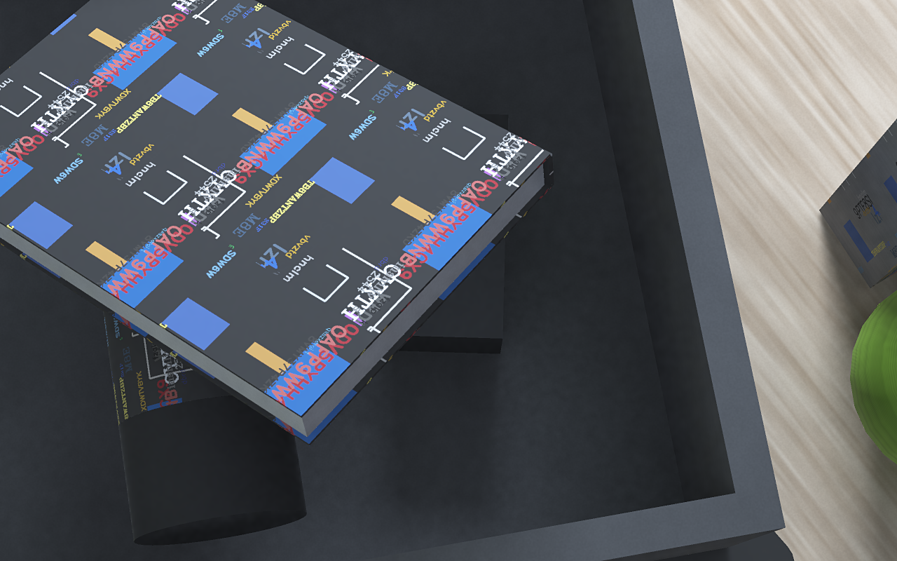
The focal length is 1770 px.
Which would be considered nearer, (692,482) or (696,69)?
(692,482)

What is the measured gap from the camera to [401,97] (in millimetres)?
579

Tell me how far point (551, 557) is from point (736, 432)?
0.072 metres

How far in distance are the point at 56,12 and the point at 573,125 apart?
21.6 cm

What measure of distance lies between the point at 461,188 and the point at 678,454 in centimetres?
17.9

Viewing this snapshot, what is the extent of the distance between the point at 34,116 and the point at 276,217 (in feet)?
0.321

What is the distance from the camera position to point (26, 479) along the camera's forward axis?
2.250ft

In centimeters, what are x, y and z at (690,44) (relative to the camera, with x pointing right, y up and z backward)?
(9.9, 9.7, -72.4)

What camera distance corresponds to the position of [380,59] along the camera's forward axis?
719mm

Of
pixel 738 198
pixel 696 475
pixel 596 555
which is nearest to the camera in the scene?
pixel 596 555

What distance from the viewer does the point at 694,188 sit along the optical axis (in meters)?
0.588

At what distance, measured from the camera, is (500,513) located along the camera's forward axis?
683 mm

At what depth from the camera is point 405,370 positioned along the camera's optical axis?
694 mm

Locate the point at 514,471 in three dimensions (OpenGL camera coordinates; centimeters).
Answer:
(2.6, -7.4, -68.6)

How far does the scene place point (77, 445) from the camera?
0.688 meters

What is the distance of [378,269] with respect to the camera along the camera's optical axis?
53.6 cm

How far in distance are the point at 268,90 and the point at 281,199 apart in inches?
1.90

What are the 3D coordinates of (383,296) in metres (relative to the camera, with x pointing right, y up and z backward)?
(-0.019, -0.005, -0.529)

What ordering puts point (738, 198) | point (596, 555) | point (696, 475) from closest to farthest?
point (596, 555), point (696, 475), point (738, 198)

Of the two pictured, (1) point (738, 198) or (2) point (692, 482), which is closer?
(2) point (692, 482)

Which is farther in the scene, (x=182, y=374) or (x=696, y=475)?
(x=696, y=475)

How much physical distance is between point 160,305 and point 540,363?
20.3cm

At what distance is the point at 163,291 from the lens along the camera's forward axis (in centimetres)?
53.8
